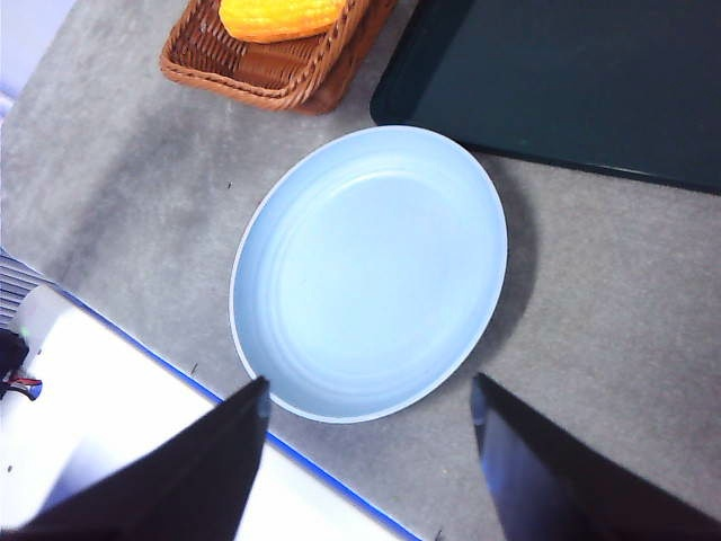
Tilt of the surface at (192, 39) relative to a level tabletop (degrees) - 70°
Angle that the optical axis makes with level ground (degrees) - 55°
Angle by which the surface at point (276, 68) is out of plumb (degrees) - 89°
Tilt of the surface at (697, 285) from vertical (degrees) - 90°
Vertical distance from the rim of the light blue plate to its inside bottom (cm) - 2.3cm
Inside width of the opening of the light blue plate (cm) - 18.8cm
